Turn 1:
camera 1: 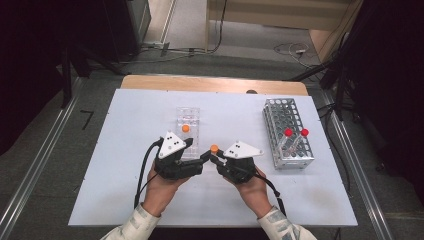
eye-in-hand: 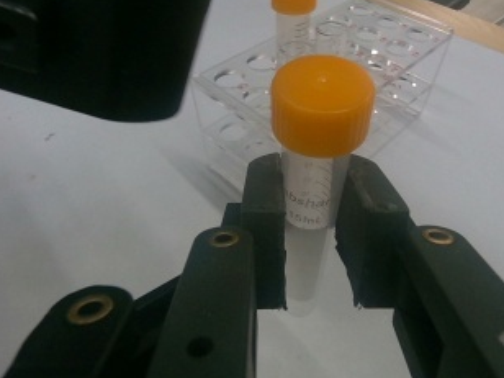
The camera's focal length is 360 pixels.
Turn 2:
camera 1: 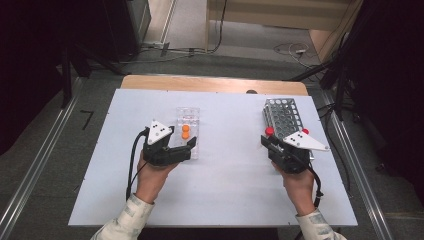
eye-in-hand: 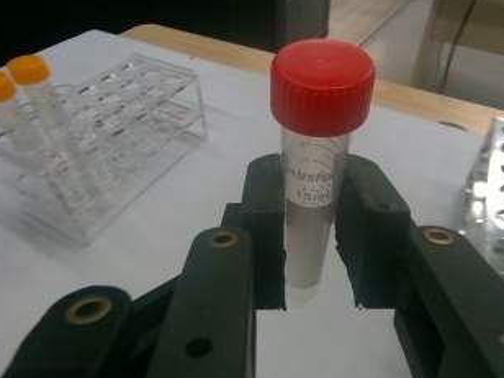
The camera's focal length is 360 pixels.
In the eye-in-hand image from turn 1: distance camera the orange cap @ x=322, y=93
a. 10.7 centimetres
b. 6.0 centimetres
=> b
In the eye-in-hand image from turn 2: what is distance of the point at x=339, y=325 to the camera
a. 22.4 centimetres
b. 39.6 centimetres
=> a
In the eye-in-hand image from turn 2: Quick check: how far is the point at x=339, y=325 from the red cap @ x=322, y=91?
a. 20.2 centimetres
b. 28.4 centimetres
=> a
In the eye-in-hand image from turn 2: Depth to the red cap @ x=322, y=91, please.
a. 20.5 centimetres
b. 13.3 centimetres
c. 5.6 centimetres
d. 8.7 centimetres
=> c
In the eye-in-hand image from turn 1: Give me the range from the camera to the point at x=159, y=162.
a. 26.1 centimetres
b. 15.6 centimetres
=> a
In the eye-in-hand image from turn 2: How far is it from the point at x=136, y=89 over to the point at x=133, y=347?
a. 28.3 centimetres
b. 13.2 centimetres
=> a
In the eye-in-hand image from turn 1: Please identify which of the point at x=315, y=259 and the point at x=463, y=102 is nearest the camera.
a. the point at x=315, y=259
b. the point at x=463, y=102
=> a
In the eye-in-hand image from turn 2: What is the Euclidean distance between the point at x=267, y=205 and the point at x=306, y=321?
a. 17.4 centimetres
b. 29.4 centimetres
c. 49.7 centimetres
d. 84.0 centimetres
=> a
